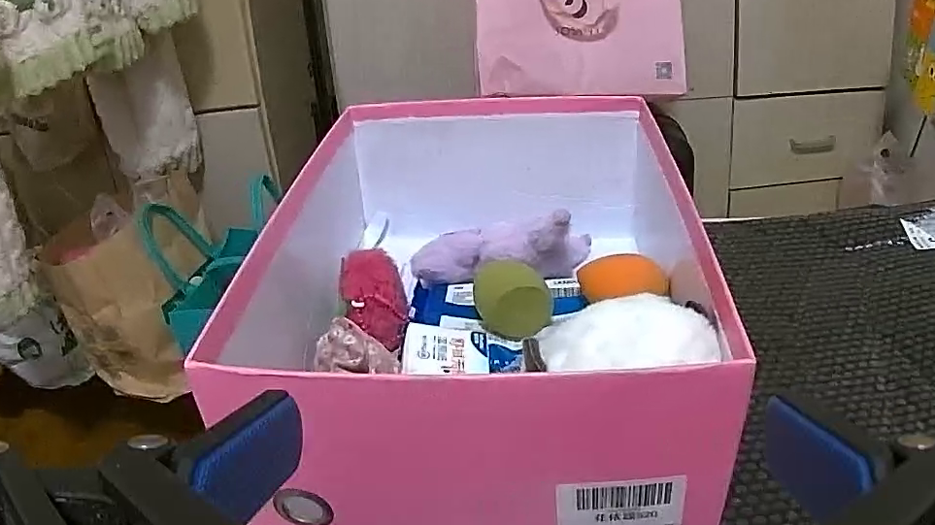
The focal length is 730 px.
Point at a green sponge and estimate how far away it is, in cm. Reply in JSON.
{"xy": [510, 295], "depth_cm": 39.4}
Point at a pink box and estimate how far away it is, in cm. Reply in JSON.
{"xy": [476, 463], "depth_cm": 25.4}
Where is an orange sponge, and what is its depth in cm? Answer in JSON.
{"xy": [617, 274], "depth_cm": 39.6}
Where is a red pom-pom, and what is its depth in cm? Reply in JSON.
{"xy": [371, 284], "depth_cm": 40.2}
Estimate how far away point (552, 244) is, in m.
0.421
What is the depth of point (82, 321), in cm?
103.5
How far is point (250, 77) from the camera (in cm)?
126.6
